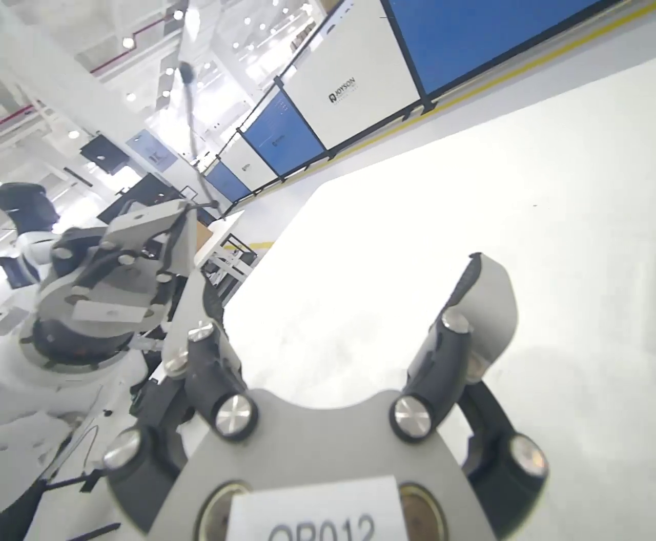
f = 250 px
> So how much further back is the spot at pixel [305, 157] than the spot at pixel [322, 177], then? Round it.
0.6 meters
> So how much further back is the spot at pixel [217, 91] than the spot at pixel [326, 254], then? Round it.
4.9 meters
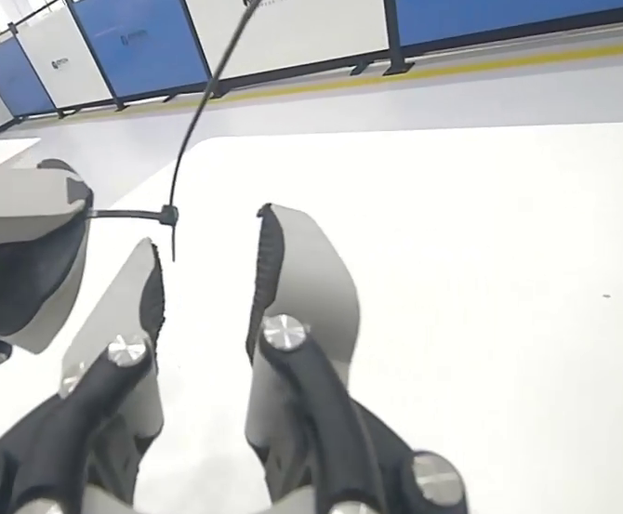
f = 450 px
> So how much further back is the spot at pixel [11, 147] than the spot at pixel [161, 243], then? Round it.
0.8 meters
